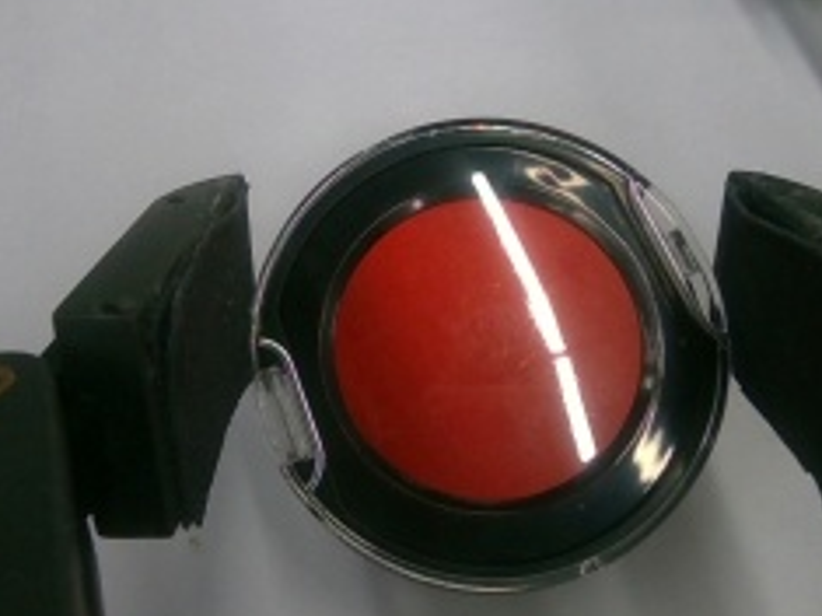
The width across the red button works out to 3.5 centimetres.
